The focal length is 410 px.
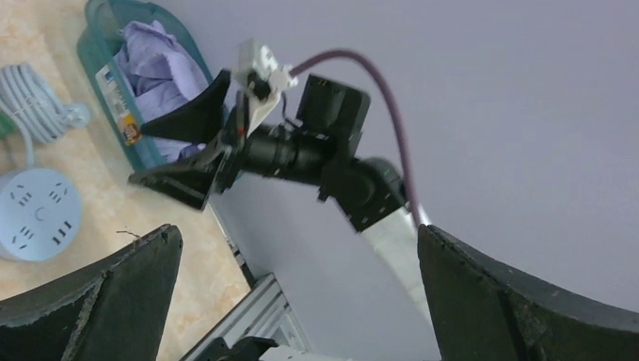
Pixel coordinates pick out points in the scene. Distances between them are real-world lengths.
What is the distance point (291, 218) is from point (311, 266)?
10.9 centimetres

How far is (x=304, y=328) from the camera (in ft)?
2.891

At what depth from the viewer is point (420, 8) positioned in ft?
2.173

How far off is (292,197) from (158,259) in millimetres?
698

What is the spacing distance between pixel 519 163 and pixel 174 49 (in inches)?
24.96

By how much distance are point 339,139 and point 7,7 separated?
0.540 meters

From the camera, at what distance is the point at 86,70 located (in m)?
0.635

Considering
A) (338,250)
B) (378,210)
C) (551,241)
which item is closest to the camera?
(378,210)

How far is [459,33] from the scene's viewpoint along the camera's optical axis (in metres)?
0.654

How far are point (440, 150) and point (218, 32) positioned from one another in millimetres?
477

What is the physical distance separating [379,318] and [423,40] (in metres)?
0.526

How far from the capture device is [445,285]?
115mm

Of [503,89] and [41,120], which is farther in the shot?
[503,89]

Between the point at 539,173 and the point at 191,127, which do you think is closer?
the point at 191,127

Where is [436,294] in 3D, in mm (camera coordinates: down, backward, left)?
(33, -122, -34)

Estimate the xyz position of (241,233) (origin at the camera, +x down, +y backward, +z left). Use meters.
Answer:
(0.113, -0.862, 0.168)

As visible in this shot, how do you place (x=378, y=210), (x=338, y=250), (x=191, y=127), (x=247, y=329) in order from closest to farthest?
(x=378, y=210) → (x=191, y=127) → (x=247, y=329) → (x=338, y=250)

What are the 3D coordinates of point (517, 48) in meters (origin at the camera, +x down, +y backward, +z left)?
(-0.203, -0.634, -0.302)

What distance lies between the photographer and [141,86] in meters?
0.673

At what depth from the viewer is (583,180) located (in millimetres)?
649

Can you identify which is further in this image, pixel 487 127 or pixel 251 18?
pixel 251 18

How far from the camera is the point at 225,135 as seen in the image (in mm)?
360

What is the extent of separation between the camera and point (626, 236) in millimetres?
650
